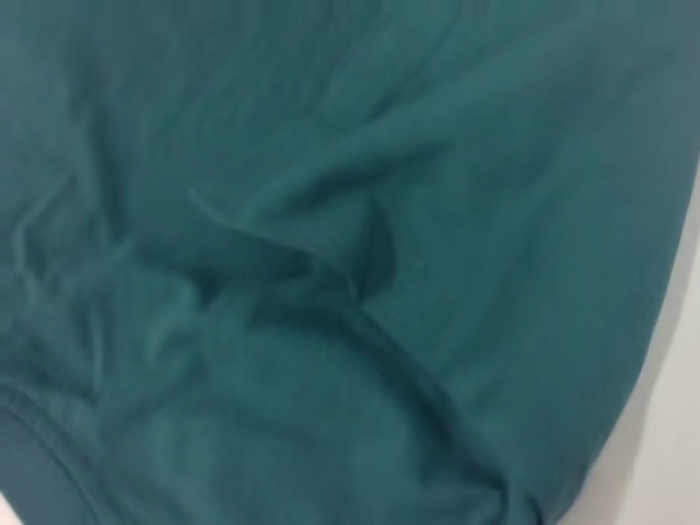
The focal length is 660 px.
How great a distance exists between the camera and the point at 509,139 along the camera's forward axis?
23.2 cm

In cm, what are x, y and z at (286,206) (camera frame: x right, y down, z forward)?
(-2.5, -2.1, 23.5)

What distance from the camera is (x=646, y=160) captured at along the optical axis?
0.721 feet

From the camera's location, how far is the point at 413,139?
0.763 feet

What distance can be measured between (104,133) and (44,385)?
96mm

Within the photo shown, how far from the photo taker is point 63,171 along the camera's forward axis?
25.4 cm

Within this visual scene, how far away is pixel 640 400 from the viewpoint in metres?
0.20

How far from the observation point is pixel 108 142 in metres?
0.26

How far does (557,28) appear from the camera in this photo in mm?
232

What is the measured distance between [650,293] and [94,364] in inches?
7.38

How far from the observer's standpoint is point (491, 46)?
23.6 cm

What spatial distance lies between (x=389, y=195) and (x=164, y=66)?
10.3 cm

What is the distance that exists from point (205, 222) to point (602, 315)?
0.14 meters

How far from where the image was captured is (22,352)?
0.24 metres

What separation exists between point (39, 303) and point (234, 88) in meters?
0.11

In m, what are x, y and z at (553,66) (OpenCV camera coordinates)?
(0.068, -0.068, 0.230)

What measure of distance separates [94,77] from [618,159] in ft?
0.65

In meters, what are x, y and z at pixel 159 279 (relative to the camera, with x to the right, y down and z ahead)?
(-0.071, 0.005, 0.239)
